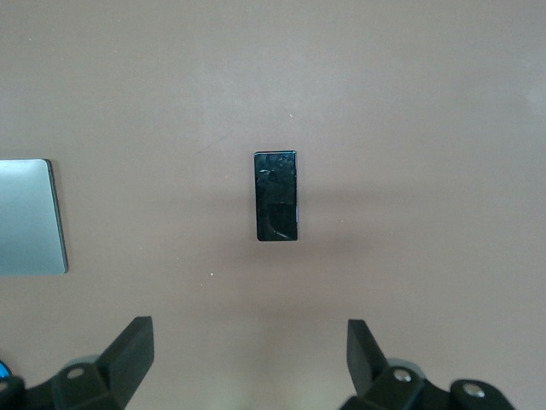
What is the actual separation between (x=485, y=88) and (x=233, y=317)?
593 mm

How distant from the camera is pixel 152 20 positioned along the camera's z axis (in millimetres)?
528

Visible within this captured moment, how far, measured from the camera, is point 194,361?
0.641m

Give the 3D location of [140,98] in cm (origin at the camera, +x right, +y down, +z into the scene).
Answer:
(-22.7, -18.1, 55.2)

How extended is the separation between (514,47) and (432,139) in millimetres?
187

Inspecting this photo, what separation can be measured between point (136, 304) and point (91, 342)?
0.406ft

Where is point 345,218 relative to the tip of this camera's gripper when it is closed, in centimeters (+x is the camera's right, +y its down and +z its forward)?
(13.6, -3.9, 42.1)

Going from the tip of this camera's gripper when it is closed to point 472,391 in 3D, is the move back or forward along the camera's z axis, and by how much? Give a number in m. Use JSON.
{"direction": "back", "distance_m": 0.069}

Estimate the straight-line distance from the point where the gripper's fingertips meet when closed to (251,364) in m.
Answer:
0.538

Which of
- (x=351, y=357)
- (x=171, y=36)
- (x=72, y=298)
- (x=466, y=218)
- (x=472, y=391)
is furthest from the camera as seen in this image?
(x=72, y=298)

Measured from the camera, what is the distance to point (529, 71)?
0.533 metres

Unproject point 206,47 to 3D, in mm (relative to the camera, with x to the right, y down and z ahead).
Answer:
(-111, -259, 535)

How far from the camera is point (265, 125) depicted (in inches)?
21.98

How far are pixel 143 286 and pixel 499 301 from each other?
66.3 cm

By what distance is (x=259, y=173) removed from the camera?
1.875 feet

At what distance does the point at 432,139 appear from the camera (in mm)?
556

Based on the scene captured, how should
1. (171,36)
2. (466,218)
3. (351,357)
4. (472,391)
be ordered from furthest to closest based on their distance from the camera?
(466,218) → (171,36) → (351,357) → (472,391)

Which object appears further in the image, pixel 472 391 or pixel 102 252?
pixel 102 252

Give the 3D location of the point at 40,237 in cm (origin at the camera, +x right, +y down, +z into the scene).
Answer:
(-42.6, 5.7, 59.4)

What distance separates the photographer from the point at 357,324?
0.147 metres

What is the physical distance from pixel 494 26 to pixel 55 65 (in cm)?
71.8

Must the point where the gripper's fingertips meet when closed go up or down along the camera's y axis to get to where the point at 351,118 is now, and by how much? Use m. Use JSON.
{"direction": "up", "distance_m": 0.207}

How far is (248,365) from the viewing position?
2.099ft

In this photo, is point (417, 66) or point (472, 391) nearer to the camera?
point (472, 391)

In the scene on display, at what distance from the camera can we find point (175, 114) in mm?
557

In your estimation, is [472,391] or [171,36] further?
[171,36]

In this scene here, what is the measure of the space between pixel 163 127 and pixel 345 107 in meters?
0.310
